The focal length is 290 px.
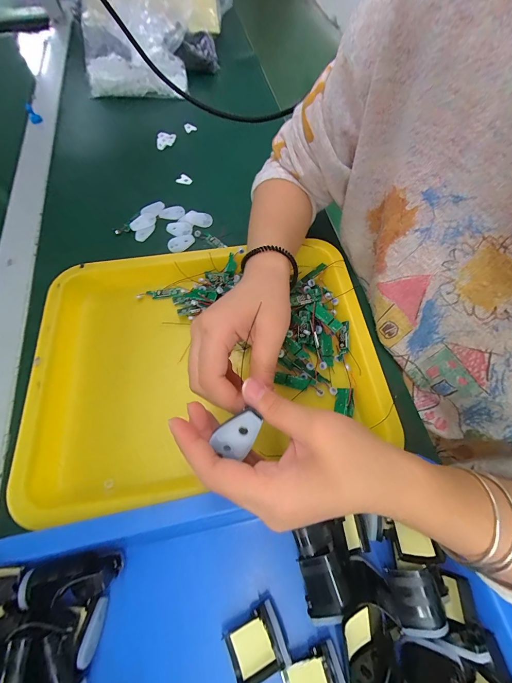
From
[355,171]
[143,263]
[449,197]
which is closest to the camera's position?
[449,197]

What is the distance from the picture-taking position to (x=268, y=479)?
5.73 inches

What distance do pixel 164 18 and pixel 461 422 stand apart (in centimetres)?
78.1

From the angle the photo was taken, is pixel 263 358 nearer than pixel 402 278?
Yes

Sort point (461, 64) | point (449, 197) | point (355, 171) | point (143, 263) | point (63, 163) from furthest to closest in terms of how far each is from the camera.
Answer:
1. point (63, 163)
2. point (143, 263)
3. point (355, 171)
4. point (449, 197)
5. point (461, 64)

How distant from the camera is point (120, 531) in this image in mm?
214

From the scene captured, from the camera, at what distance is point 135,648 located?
8.52 inches

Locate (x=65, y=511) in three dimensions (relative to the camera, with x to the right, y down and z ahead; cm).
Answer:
(-15.0, 13.3, 22.7)

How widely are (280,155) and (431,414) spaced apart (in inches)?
12.33

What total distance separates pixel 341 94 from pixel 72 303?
0.328 meters

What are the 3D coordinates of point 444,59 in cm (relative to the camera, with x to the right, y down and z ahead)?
(11.3, -16.9, 17.3)

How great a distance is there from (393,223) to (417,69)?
3.71 inches

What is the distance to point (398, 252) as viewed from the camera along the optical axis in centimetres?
25.0

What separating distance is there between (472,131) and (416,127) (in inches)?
1.35

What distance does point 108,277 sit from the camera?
34.0 cm

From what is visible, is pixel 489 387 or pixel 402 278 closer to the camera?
pixel 489 387

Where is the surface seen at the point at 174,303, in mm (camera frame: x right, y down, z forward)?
(-97, -46, 343)

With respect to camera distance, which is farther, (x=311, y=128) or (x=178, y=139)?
(x=178, y=139)

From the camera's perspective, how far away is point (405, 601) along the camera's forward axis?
0.676 feet

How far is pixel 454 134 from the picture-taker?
18.6cm

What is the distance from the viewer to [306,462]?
150 mm

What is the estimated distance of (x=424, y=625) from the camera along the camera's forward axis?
7.88 inches

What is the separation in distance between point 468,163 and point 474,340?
122 mm
